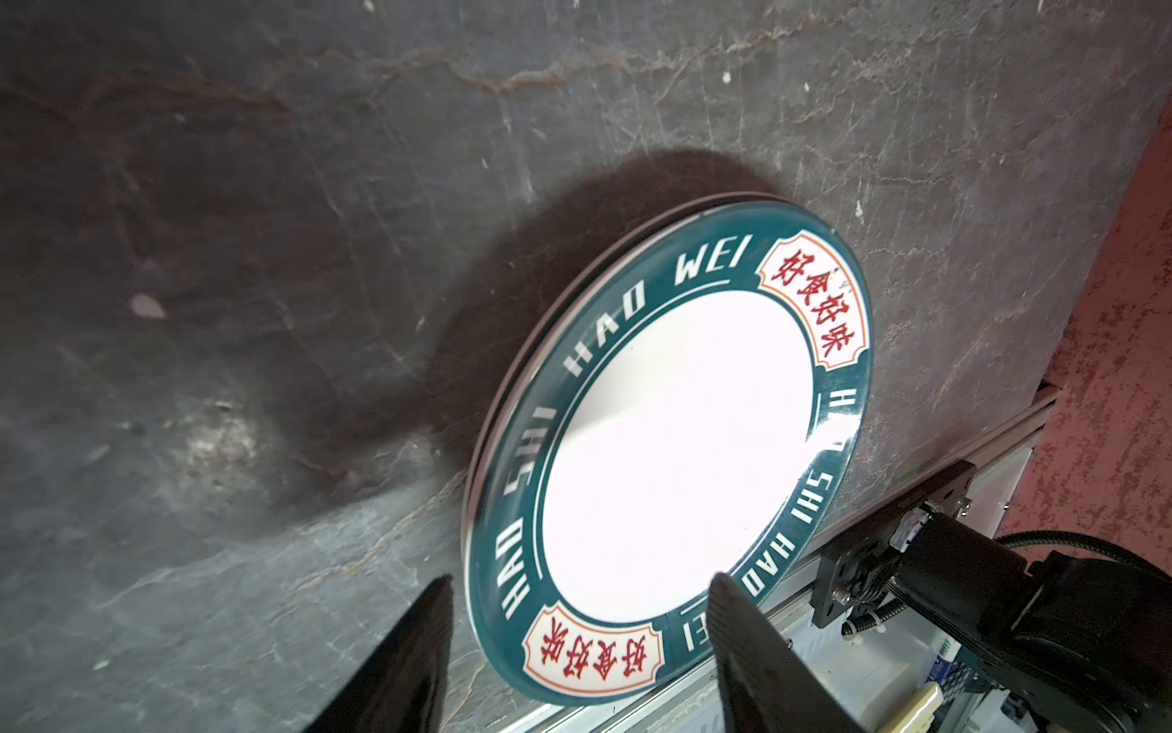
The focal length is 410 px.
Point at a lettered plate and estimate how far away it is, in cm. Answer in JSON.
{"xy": [661, 459], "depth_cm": 15.1}
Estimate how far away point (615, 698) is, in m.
0.158
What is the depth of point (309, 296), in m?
0.093
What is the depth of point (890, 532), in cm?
30.3
